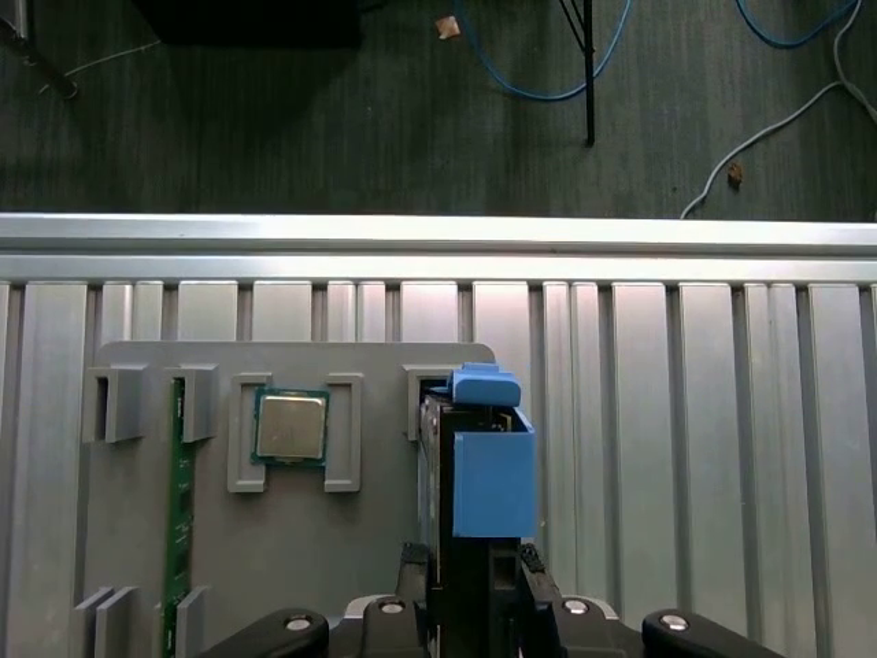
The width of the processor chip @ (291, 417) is 3.4 centimeters.
